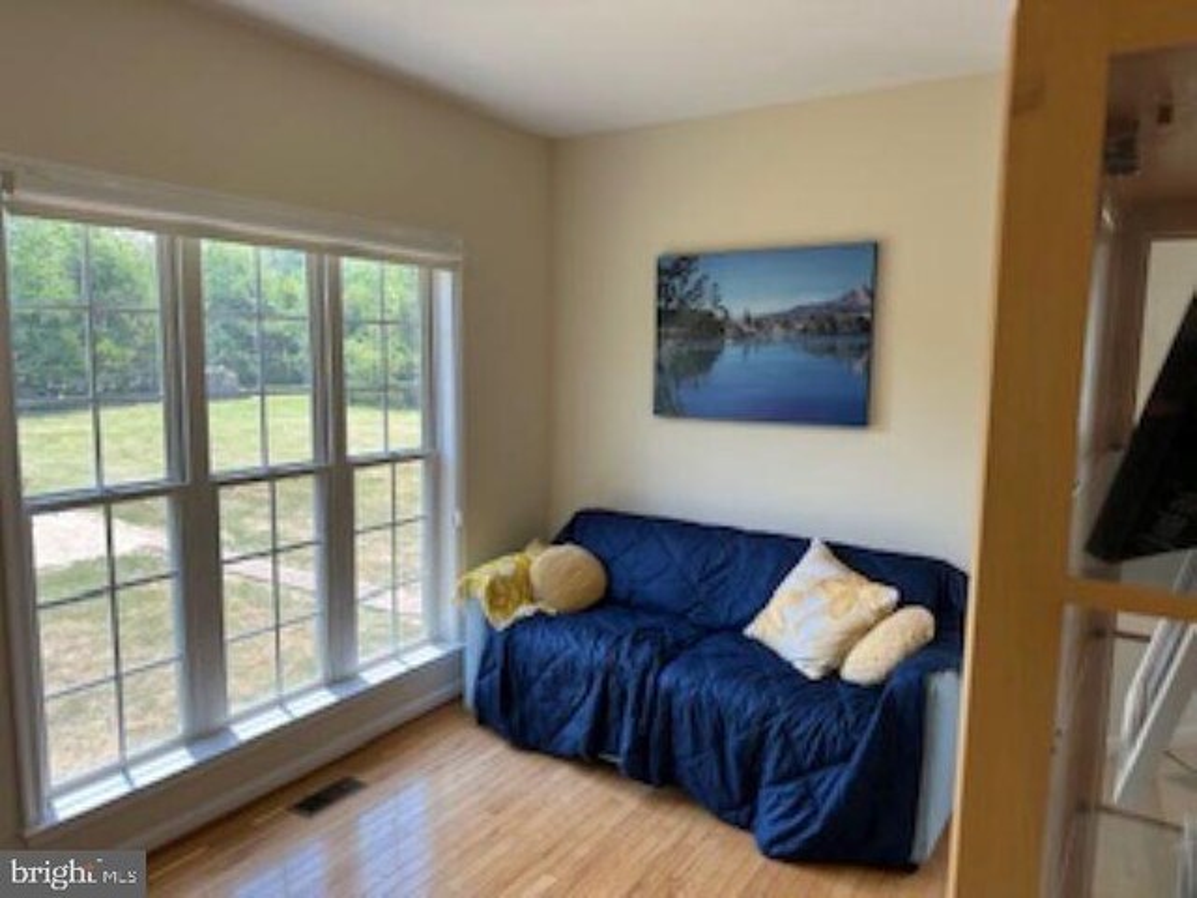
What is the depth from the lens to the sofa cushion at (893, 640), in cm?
260.4
